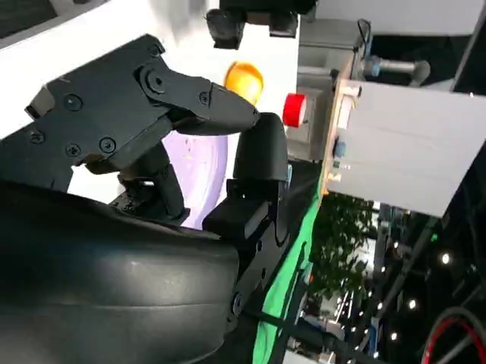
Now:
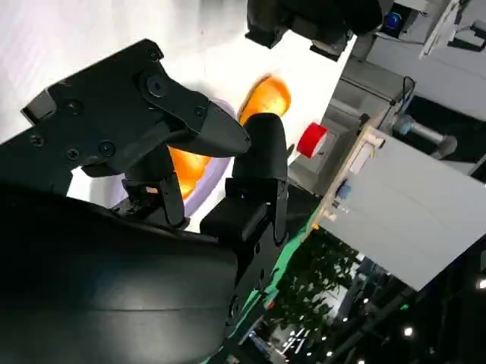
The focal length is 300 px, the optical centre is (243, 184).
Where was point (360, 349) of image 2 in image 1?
[407, 290]
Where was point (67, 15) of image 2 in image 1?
[51, 67]
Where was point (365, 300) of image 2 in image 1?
[395, 245]
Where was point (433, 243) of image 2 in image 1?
[440, 167]
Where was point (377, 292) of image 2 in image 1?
[404, 233]
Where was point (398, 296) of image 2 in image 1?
[424, 230]
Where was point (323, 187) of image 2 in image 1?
[319, 152]
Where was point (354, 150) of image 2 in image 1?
[335, 107]
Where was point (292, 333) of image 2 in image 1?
[339, 300]
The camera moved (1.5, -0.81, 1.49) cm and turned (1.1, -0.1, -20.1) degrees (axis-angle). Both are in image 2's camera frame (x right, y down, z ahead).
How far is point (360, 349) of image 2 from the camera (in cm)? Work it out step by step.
Match in image 1: (407, 290)
Lens distortion: small
With the camera's turn undone = (407, 290) rotated by (-1.1, 0.1, 20.1) degrees = (361, 347)
Parallax in y = 347 - 349 = -2 px, too small to triangulate
Depth ~ 400.7 cm
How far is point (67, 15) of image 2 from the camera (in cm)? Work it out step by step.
Match in image 1: (51, 67)
Lens distortion: small
With the camera's turn undone = (51, 67) rotated by (-1.1, 0.1, 20.1) degrees = (104, 16)
Parallax in x = 104 - 67 = 37 px
Pixels from centre = 104 - 243 = -139 px
Depth = (focal length * move right - pixels from centre * move ahead) / parallax = (300 * 1.5 - (-139) * 1.49) / 37 = (450 - (-207.11)) / 37 = 657.11 / 37 = 17.8 cm
